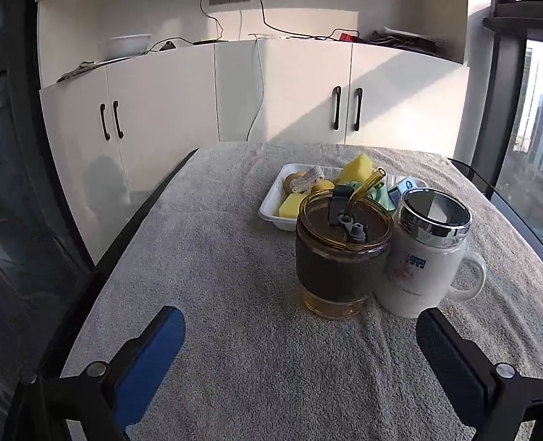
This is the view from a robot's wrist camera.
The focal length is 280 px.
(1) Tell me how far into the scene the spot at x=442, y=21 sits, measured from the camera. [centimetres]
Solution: 66.4cm
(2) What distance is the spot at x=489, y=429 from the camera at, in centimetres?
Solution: 3.6cm
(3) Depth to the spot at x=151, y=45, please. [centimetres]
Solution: 99.1cm
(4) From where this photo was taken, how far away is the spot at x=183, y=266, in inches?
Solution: 13.7in
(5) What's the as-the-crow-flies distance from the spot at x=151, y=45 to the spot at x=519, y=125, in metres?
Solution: 1.461m
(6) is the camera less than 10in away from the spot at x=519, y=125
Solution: no
